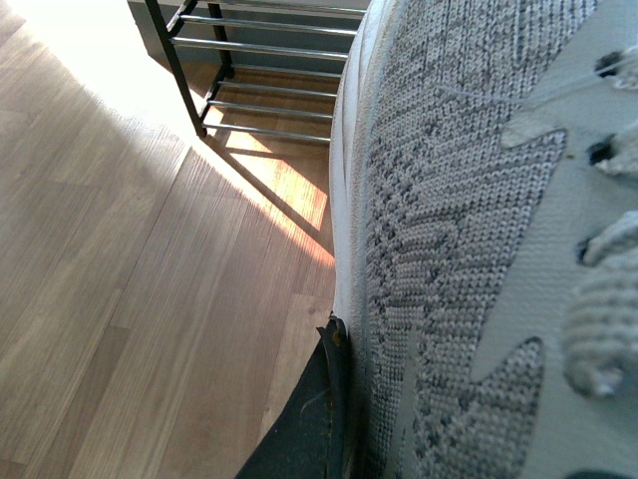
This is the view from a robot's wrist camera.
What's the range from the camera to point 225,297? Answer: 569 mm.
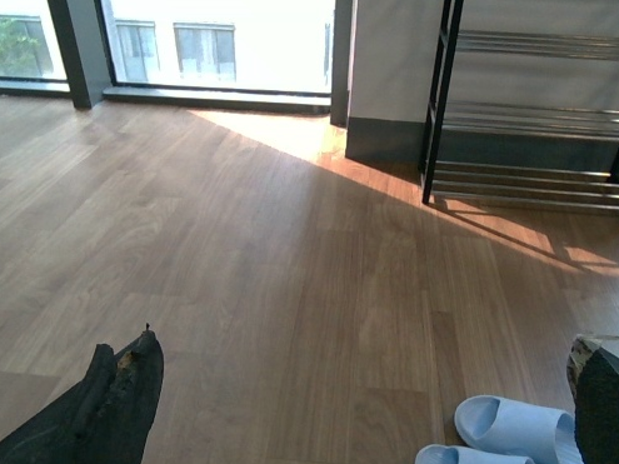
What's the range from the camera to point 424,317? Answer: 836 mm.
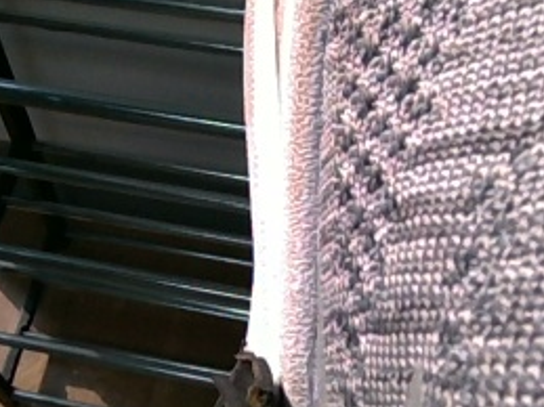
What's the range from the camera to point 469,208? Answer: 73 mm.
